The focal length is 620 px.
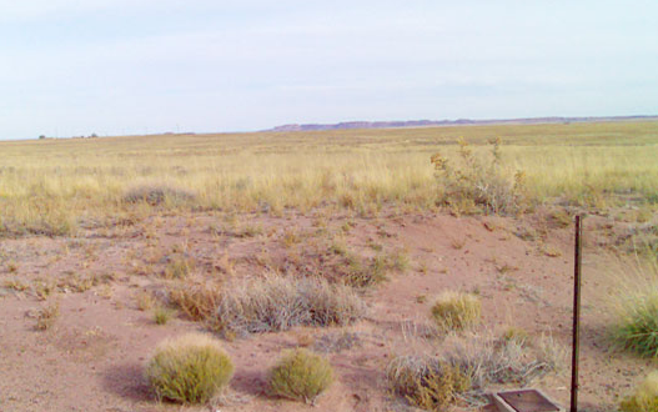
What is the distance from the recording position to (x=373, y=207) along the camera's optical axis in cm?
1248

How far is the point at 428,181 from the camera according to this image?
49.9ft

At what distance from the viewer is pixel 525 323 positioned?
7.37 meters

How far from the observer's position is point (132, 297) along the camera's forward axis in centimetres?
820

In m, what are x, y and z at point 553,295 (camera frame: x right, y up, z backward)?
(3.01, -1.20, -8.36)

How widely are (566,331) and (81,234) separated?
333 inches

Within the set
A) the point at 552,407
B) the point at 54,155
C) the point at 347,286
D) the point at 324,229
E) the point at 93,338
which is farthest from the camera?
the point at 54,155

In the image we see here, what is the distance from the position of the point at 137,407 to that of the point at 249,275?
12.2ft

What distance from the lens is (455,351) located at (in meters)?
5.94

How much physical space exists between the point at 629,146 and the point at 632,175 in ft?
69.7

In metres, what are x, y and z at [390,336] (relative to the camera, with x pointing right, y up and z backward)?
(0.69, -1.49, -7.01)

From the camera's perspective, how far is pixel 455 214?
11.9m

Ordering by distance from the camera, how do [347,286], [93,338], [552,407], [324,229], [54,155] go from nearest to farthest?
[552,407] < [93,338] < [347,286] < [324,229] < [54,155]

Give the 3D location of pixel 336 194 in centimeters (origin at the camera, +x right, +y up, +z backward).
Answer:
(17, 27, -1444)

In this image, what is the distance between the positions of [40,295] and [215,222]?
411cm

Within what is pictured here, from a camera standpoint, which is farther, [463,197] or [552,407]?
[463,197]

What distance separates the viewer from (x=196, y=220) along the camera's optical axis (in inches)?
478

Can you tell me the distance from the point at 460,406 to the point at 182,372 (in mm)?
2461

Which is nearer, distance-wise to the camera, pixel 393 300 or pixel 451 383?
pixel 451 383

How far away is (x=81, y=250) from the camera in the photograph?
10.1m

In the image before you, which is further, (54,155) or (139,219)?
(54,155)

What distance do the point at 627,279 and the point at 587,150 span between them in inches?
1006

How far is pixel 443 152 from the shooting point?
114 feet
